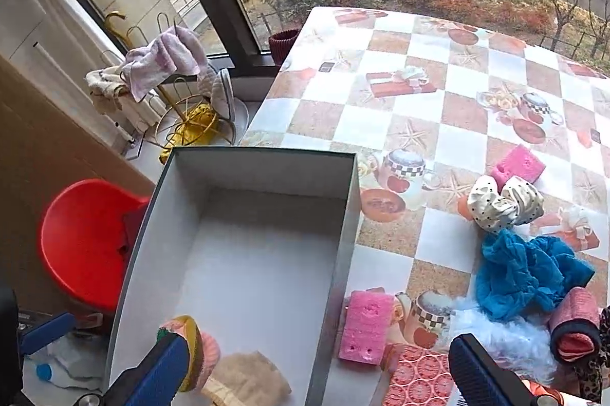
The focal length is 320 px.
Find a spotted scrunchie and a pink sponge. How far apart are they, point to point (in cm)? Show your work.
Spotted scrunchie: at (503, 202), depth ~ 27.1 cm
Pink sponge: at (364, 328), depth ~ 30.0 cm
Offset across the image ~ 18.3 cm
Depth offset = 30.0 - 27.1 = 2.9 cm
Total distance = sqrt(offset across the image**2 + depth offset**2) = sqrt(18.3**2 + 2.9**2) = 18.5 cm
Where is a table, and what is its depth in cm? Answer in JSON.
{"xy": [469, 63], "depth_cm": 39.6}
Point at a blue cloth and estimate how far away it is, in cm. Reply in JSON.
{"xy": [521, 276], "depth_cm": 25.3}
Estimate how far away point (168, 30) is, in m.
0.671
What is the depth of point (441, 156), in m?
0.363
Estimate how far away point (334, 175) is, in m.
0.312
